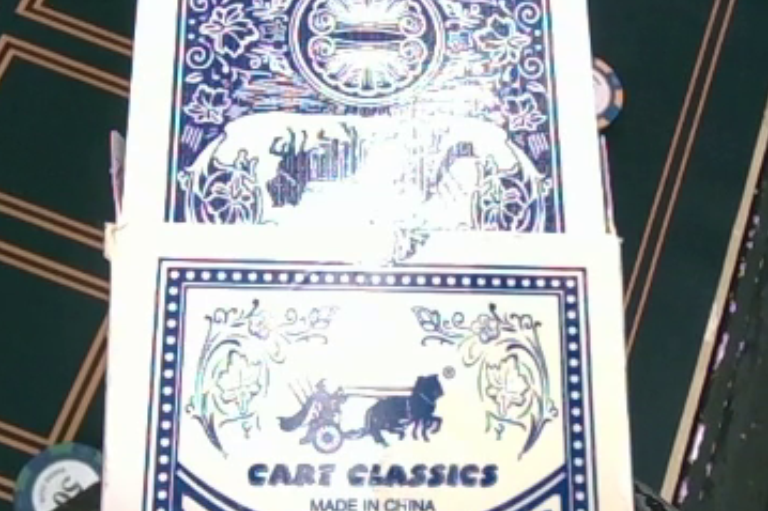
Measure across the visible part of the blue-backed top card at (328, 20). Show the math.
Physical size ~ 6.1 cm
Edges: (140, 20), (585, 20)
Apparent size = 585 - 140 = 445 px
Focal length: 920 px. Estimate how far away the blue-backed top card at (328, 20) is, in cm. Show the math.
Distance = focal length * physical size / apparent size = 920 * 6.1 / 445 = 12.6 cm
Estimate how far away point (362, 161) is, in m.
0.120
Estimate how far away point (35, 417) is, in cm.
38.1
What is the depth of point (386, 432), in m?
0.110
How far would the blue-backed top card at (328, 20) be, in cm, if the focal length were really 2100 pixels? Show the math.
Distance = focal length * physical size / apparent size = 2100 * 6.1 / 445 = 28.8 cm
